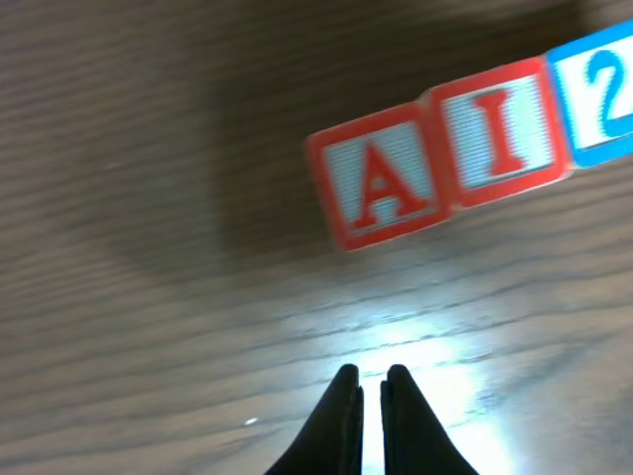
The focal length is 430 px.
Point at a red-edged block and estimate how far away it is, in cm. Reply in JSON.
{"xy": [381, 184], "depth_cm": 10.4}
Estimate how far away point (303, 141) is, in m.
0.130
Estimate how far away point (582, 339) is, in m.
0.145
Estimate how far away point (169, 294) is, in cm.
13.6
